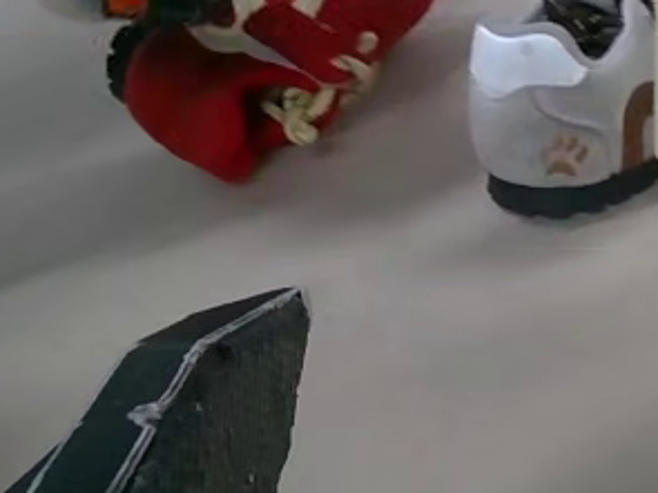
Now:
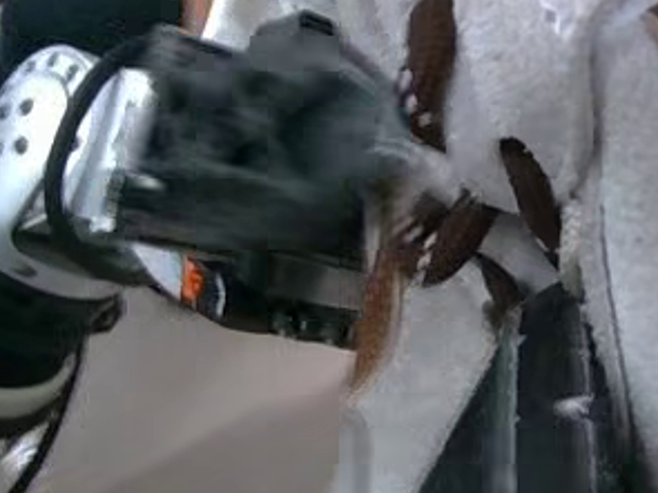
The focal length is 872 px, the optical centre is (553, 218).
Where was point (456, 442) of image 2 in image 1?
on the gripper
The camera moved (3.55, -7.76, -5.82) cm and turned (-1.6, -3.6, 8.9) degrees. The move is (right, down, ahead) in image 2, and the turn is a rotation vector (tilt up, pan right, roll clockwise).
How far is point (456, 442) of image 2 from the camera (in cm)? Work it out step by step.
Match in image 1: it moves with the camera, so can't triangulate
Depth by eye ≈ 6.6 cm
